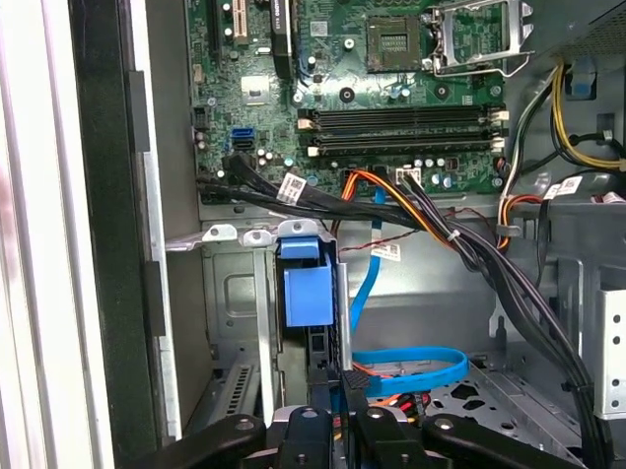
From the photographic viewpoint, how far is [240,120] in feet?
0.997

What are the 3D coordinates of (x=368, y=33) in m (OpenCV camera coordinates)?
(0.043, -0.156, 0.302)

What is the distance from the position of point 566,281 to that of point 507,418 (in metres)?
0.097

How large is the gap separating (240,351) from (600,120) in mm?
357

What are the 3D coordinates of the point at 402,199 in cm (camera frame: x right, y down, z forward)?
(6.0, -2.3, 26.2)

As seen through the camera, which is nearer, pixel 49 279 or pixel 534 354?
pixel 534 354

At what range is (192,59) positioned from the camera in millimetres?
299

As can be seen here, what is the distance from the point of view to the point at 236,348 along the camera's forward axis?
32.7cm

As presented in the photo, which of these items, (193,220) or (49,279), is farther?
(49,279)

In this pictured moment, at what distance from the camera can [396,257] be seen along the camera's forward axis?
27.2 cm

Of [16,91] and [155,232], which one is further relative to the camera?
[16,91]

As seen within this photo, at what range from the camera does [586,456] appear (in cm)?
20.6

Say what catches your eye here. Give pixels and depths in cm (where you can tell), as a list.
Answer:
- cables [421, 379]
- disk [308, 298]: 17.4 cm

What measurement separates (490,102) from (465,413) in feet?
0.756

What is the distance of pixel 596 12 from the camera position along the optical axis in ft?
0.733

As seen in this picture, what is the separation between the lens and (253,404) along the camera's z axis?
10.05 inches

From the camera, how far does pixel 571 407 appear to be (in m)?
0.246

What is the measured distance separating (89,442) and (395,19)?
1.438 ft
